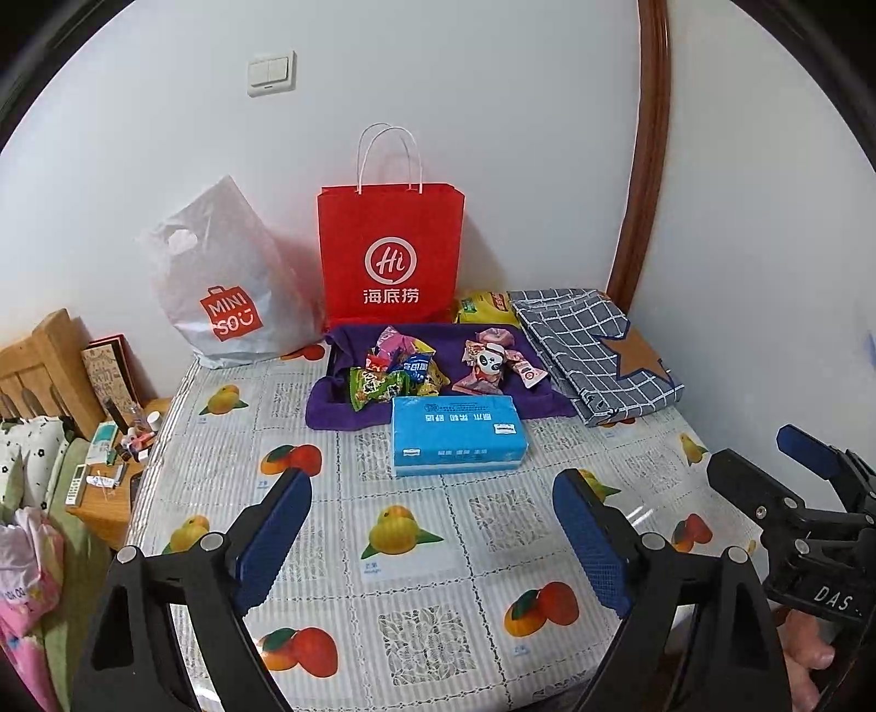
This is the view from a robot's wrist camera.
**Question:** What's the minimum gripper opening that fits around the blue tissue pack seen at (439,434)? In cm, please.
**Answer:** I'd estimate 9.4 centimeters.

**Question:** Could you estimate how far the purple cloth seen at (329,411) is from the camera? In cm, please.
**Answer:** Roughly 43.0 centimeters.

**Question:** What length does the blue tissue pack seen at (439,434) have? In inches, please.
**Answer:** I make the blue tissue pack seen at (439,434) about 6.1 inches.

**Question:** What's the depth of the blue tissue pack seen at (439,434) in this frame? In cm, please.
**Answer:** It's about 37.6 centimeters away.

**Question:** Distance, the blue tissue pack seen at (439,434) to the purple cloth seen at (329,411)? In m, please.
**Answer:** Around 0.154 meters.

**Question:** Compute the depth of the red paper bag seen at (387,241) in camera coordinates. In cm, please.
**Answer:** Roughly 50.3 centimeters.

